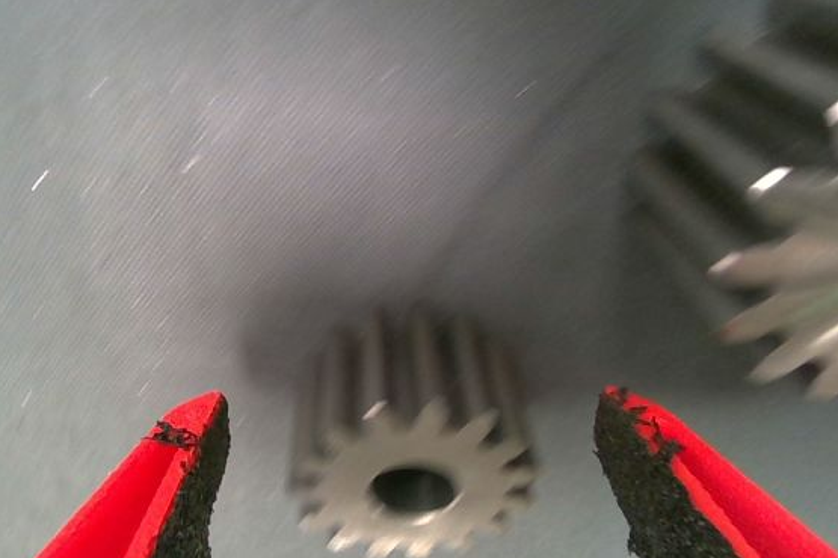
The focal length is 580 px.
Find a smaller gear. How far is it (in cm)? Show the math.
Location: (415, 462)
Opposite edges: (292, 433), (530, 433)
Apparent size = 530 - 292 = 238 px
Physical size ≈ 3.9 cm
Distance from the camera = focal length · physical size / apparent size = 580 · 3.9 / 238 = 9.5 cm
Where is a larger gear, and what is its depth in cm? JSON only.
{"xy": [766, 222], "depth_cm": 6.6}
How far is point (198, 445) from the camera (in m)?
0.08
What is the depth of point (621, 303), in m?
0.10
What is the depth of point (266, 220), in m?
0.09
